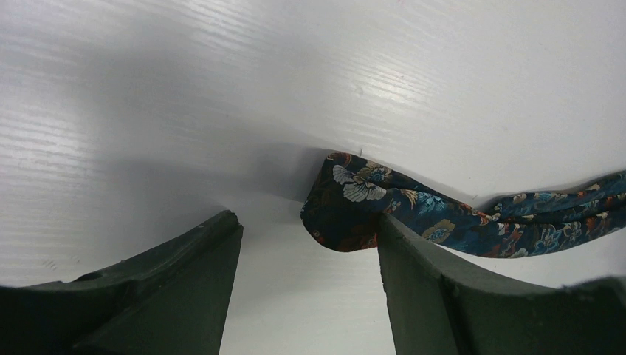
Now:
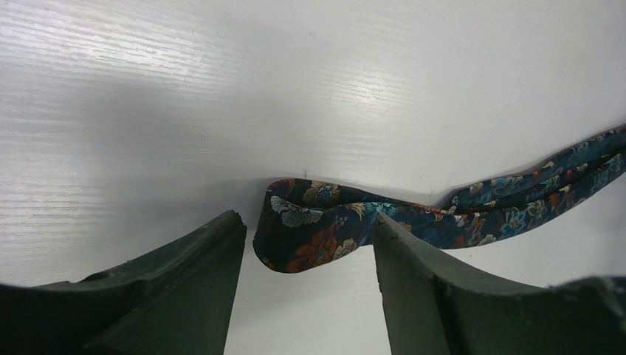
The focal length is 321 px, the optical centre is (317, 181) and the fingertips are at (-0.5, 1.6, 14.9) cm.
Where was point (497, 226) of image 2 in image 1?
[532, 241]
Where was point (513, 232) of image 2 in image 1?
[545, 250]
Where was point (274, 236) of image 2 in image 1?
[329, 209]
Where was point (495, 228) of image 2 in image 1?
[530, 243]
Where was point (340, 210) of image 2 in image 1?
[396, 193]
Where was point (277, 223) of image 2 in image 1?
[337, 195]
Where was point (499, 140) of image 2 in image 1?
[554, 153]
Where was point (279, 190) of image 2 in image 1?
[337, 162]
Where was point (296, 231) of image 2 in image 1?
[355, 206]
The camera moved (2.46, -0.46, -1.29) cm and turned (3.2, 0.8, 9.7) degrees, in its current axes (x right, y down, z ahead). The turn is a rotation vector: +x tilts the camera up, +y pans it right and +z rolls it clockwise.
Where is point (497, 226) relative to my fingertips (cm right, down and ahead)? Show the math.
Same point in image 1: (532, 241)
Lens distortion: small
With the camera's turn undone = (532, 241) rotated by (-3.2, -0.8, -9.7) degrees = (536, 222)
Disparity in x = 536 − 497 = 39 px
Pixels from centre = 536 − 317 = 219 px
Depth = (focal length × move right − pixels from centre × move ahead) ÷ disparity = (321 × 2.46 − 219 × (-1.29)) ÷ 39 = (789.66 − (-282.51)) ÷ 39 = 1072.17 ÷ 39 = 27.5 cm
Right of the camera = (x − centre x) × depth ÷ focal length = (497 − 317) × 27.5 ÷ 321 = 15.4 cm
Down from the camera = (y − centre y) × depth ÷ focal length = (226 − 181) × 27.5 ÷ 321 = 3.9 cm
From the fingertips = (right, down, depth) − fingertips = (15.4, 3.9, 27.5) − (-0.5, 1.6, 14.9) = (15.9, 2.3, 12.6) cm
Between the fingers? no
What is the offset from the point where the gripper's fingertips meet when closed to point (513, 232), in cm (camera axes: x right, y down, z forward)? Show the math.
Same point in image 1: (545, 250)
Lens distortion: small
With the camera's turn undone = (545, 250) rotated by (-3.2, -0.8, -9.7) degrees = (550, 229)
Disparity in x = 550 − 513 = 37 px
Pixels from centre = 550 − 317 = 233 px
Depth = (focal length × move right − pixels from centre × move ahead) ÷ disparity = (321 × 2.46 − 233 × (-1.29)) ÷ 37 = (789.66 − (-300.57)) ÷ 37 = 1090.23 ÷ 37 = 29.5 cm
Right of the camera ≈ 18.2 cm
Down from the camera ≈ 4.8 cm
From the fingertips = (right, down, depth) − fingertips = (18.2, 4.8, 29.5) − (-0.5, 1.6, 14.9) = (18.7, 3.2, 14.6) cm
Between the fingers? no
